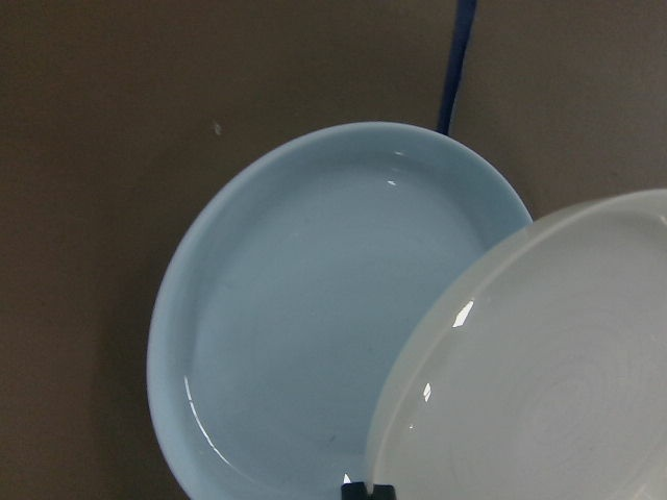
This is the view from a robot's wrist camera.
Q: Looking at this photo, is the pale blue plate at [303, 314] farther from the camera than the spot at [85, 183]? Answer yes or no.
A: yes
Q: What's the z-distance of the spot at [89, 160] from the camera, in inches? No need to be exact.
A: 7 inches
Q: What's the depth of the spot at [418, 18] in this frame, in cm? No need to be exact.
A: 21 centimeters
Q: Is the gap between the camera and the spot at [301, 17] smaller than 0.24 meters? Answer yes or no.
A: yes
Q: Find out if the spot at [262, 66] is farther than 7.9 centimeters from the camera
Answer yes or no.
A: yes
